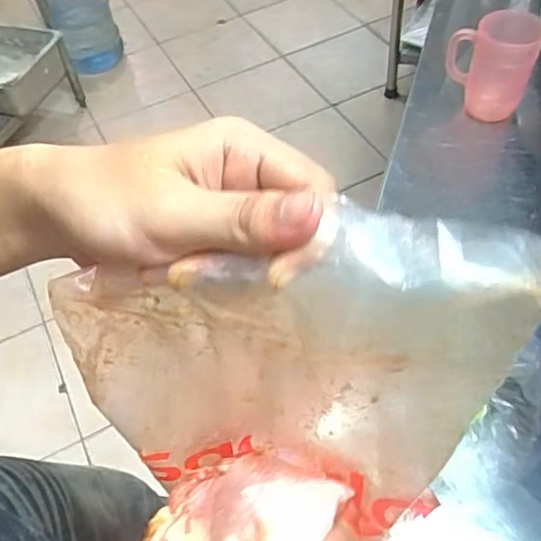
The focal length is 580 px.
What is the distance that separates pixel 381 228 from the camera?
0.628 feet

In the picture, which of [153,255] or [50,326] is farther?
[50,326]

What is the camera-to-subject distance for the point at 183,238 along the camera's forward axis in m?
0.205

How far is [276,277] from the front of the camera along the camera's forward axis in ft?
0.640

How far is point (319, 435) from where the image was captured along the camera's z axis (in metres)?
0.269

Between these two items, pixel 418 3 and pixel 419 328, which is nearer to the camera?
pixel 419 328

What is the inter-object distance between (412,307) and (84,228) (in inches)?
4.80

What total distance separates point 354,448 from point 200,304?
0.107 m

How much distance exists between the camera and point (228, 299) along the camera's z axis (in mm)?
216

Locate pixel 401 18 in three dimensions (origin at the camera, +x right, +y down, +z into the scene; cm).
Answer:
(47.4, -91.6, 211.1)

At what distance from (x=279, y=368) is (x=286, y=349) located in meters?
0.016

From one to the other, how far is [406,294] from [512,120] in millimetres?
660

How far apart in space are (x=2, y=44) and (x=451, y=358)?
239.0 centimetres

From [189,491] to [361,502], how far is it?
9.2 cm

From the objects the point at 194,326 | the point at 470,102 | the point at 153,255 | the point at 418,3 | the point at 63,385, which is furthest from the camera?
the point at 418,3

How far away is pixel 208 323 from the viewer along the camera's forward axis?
0.771 feet

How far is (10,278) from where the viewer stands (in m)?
1.629

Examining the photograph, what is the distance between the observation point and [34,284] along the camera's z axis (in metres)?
1.654

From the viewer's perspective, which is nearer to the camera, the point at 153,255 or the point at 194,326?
the point at 153,255

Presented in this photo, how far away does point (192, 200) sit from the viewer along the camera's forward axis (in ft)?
0.667

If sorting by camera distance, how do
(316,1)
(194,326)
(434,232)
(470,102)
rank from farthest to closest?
(316,1) > (470,102) > (194,326) > (434,232)

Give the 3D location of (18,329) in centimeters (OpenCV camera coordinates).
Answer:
(-71.0, 16.7, 162.9)

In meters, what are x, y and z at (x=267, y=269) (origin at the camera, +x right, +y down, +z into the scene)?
(-0.001, 0.000, 0.196)
